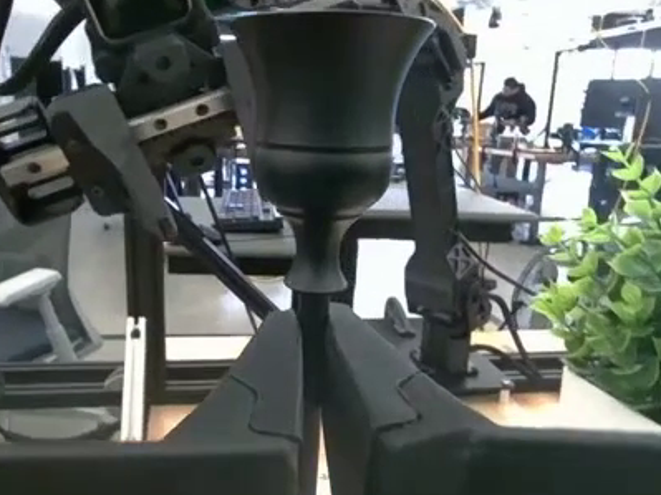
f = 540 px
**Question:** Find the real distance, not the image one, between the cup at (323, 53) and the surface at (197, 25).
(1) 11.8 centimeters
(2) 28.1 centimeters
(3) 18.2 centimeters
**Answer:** (3) 18.2 centimeters

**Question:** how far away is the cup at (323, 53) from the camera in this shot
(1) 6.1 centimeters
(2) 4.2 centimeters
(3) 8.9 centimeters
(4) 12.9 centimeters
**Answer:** (3) 8.9 centimeters

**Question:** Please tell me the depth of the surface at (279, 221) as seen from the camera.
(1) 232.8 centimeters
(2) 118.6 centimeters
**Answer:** (2) 118.6 centimeters

